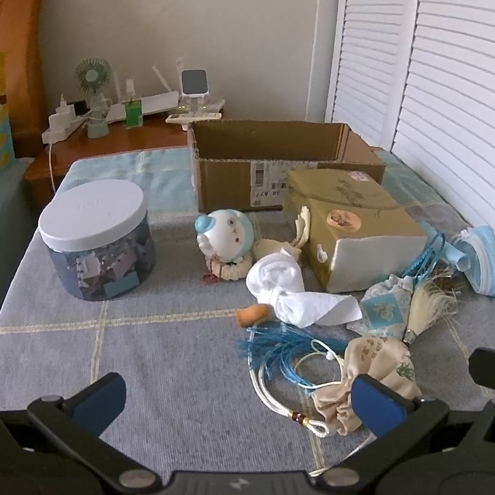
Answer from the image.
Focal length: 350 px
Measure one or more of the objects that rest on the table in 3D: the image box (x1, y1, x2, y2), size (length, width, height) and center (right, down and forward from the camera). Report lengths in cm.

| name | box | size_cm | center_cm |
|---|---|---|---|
| white cloth | [246, 251, 362, 328] | [8.4, 3.8, 4.2] | [3.9, 4.3, 25.7] |

